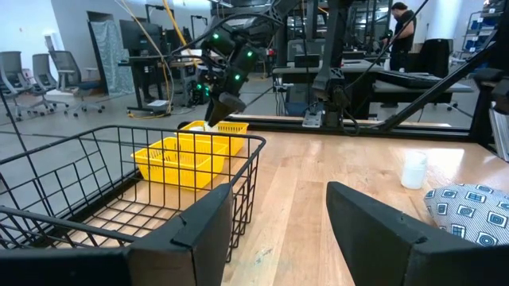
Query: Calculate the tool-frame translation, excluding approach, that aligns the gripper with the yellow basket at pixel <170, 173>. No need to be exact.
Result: The sideways and vertical offset from the gripper's axis to the yellow basket at pixel <170, 173> is 17 cm to the left and 16 cm down.
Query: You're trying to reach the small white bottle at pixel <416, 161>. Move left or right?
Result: Hmm, right.
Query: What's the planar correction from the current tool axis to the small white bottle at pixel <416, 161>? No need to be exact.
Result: Move the gripper 27 cm to the right and 12 cm down.
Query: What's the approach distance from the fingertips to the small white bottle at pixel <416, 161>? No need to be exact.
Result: Estimated 31 cm.
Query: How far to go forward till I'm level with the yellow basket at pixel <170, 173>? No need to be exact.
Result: 33 cm from the fingertips.
